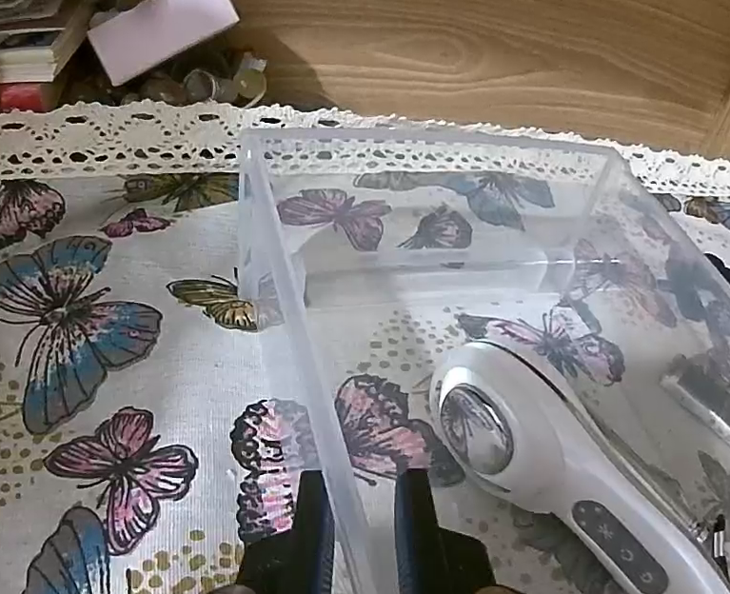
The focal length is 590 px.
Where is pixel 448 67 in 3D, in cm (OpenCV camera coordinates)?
(5.9, -16.3, 39.0)

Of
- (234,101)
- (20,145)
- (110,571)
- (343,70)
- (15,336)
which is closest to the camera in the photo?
(110,571)

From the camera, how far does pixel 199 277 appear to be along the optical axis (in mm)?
243

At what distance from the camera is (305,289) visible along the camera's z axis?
0.246 m

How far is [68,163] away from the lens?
24.8cm

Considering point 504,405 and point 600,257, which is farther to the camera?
point 600,257

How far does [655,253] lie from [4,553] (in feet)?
0.857

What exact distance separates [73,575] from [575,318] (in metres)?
0.235

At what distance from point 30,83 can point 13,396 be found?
14.3 cm

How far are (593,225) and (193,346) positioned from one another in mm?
182

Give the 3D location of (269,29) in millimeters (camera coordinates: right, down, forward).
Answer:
(-60, -171, 343)

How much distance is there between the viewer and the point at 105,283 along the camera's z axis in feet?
0.748

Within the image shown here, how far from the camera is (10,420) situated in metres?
0.178

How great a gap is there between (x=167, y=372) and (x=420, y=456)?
0.313 ft

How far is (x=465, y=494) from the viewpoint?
0.622ft

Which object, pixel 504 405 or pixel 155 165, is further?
pixel 155 165

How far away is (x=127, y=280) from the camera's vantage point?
0.762 ft

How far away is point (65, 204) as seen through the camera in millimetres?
248

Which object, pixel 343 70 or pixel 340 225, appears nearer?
pixel 340 225

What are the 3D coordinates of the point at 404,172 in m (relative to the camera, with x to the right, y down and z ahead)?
(0.015, -0.047, 0.217)

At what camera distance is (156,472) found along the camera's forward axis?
0.570 ft

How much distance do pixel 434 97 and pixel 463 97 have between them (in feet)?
0.077

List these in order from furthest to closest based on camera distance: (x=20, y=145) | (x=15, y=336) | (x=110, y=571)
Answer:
(x=20, y=145) > (x=15, y=336) > (x=110, y=571)
